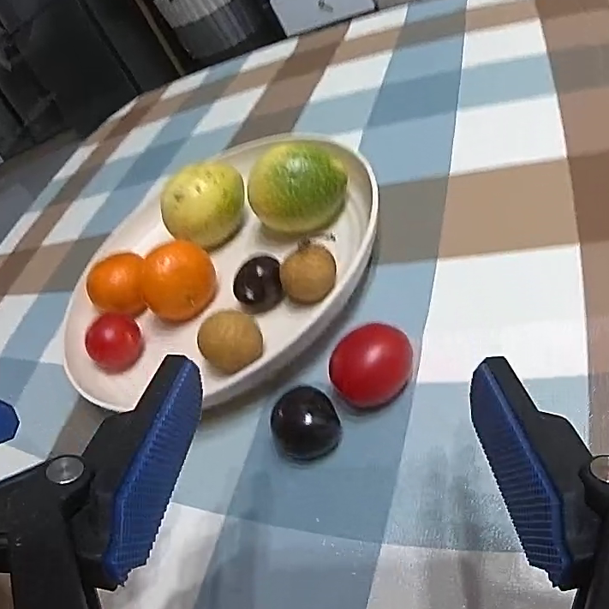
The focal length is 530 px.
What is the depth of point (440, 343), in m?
0.207
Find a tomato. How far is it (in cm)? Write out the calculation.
Position in the image: (369, 352)
Endpoints: (332, 386), (412, 346)
Apparent size = sqrt((412 - 332)**2 + (386 - 346)**2) = 89 px
Real size ~ 3.3 cm
Distance = focal length * real size / apparent size = 530 * 3.3 / 89 = 19.7 cm
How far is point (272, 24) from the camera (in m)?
1.939
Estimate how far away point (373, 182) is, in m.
0.255
